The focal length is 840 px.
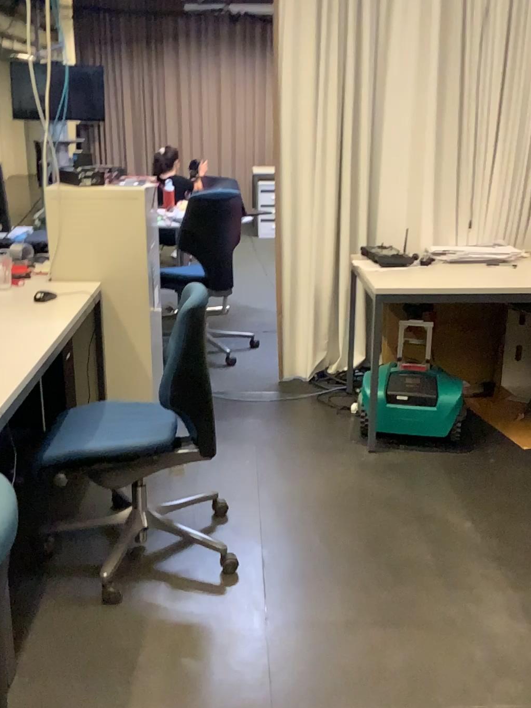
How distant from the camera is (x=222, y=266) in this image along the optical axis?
4715 millimetres

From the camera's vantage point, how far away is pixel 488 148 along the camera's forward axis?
13.9ft

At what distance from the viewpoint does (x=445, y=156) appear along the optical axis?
4.24 metres

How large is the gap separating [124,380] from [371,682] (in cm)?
188

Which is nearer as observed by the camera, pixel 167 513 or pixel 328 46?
pixel 167 513

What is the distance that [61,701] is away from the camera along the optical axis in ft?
6.91

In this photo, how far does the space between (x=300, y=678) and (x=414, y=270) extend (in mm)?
2129

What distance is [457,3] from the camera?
4026mm

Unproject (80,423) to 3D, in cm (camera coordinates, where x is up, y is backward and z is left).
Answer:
(-23, -274, 61)

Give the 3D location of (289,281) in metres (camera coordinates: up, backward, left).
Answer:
(0.38, -4.36, -0.12)

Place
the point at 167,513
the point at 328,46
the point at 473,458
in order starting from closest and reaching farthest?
1. the point at 167,513
2. the point at 473,458
3. the point at 328,46

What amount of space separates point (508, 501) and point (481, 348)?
1375 mm

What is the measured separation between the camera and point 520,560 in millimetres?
2777

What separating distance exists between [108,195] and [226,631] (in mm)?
1862

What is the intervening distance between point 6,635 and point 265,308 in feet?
9.59

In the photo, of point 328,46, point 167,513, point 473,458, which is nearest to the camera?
point 167,513

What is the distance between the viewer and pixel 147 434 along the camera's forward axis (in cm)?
264

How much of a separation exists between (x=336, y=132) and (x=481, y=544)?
7.24ft

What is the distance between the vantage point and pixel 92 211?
3.48 metres

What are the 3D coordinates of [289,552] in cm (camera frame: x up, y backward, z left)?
(-67, -282, -8)

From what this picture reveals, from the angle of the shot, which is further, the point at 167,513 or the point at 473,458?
the point at 473,458

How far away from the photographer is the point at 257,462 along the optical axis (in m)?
3.53
